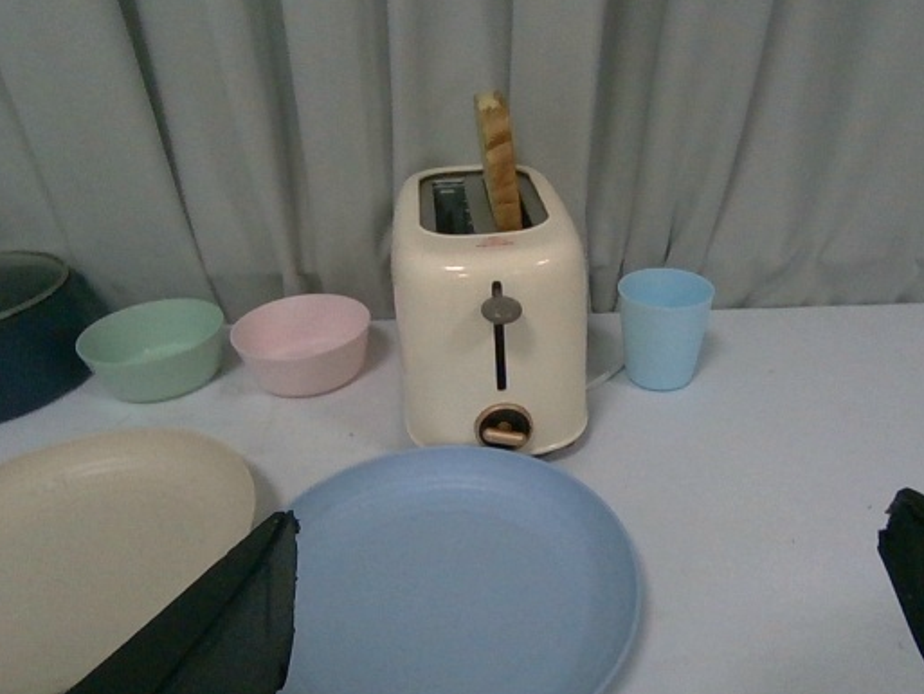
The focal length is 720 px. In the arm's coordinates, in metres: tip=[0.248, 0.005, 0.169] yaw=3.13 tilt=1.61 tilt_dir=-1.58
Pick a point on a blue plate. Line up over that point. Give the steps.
Blue plate: at (469, 593)
Going straight down, the gripper lands: below the picture
Offset right in the picture ≈ -0.037 m
Offset up in the picture ≈ 0.222 m
Picture right, in the arm's axes = (cos(yaw), sin(yaw)) = (cos(3.13), sin(3.13)) = (-1.000, 0.012)
Picture up, in the arm's axes = (-sin(yaw), cos(yaw)) = (-0.012, -1.000)
Move = offset right × picture right + offset up × picture up = -0.037 × (-1.000, 0.012) + 0.222 × (-0.012, -1.000) = (0.034, -0.222) m
Target = tip + move = (0.248, 0.005) + (0.034, -0.222) = (0.282, -0.217) m
Length of the move = √(0.034² + (-0.222)²) = 0.225 m
Lined up before the move (within 0.02 m)? 0.225 ≥ 0.02, so no
